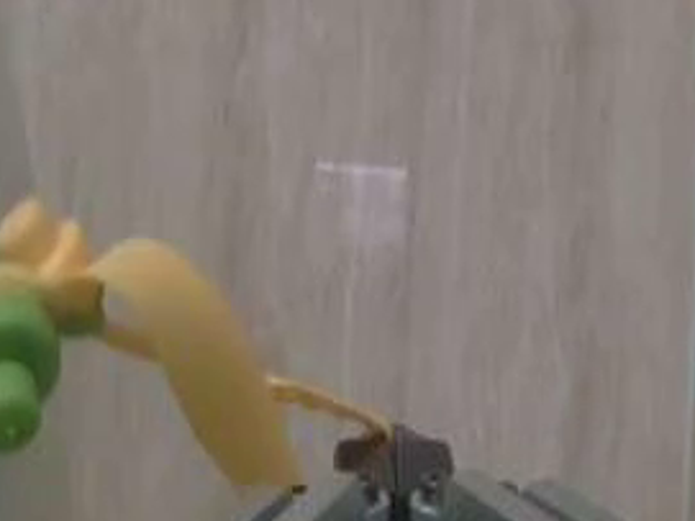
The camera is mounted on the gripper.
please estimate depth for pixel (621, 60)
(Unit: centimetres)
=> 53.4cm
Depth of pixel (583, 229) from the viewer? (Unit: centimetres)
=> 53.6cm
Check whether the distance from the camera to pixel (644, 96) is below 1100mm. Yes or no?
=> Yes
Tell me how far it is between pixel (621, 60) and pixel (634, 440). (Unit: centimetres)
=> 18.6cm
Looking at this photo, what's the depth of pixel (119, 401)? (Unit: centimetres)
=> 53.6cm
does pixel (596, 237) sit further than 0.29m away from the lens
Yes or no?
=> Yes
